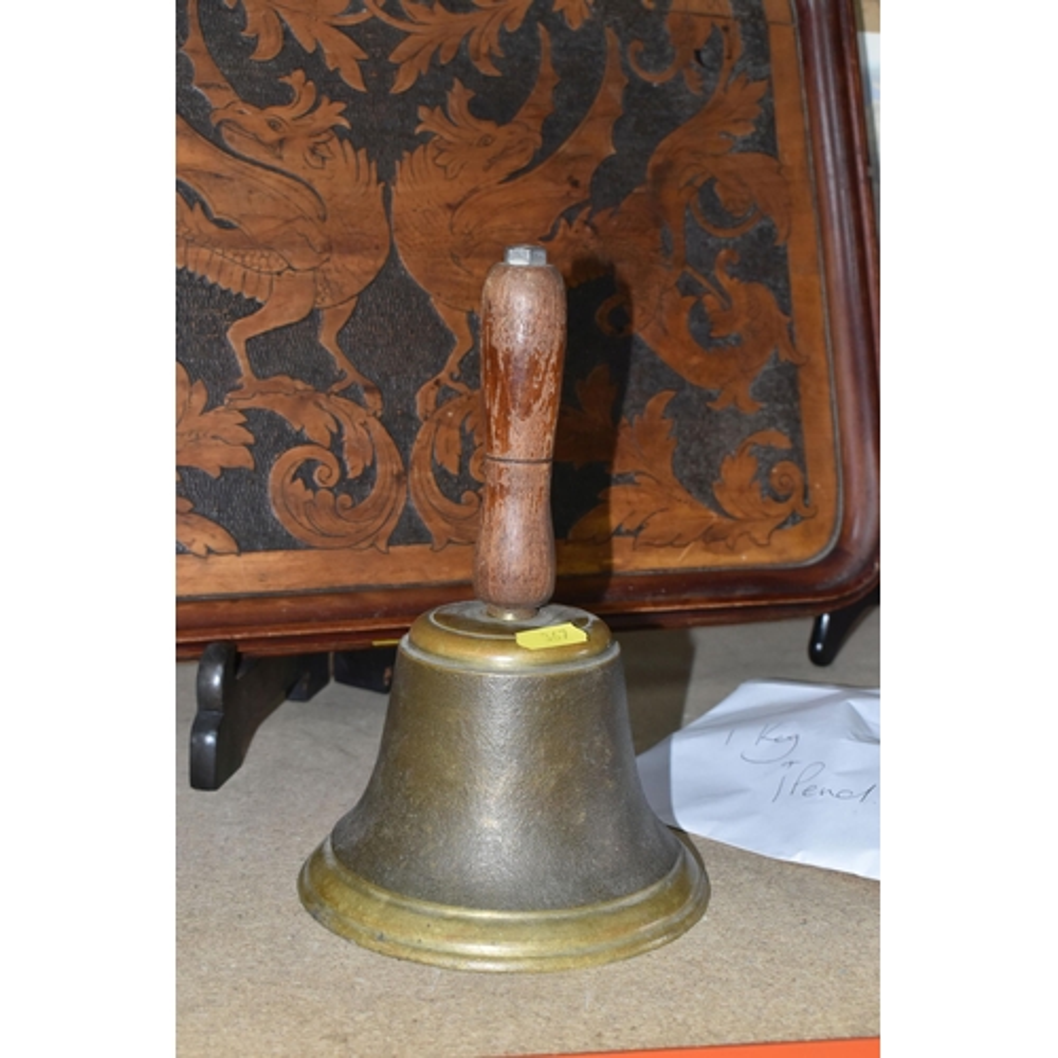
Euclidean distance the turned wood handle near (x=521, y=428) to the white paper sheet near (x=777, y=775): 9.7 in
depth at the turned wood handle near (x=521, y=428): 33.0 in
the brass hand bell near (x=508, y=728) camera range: 33.4 in
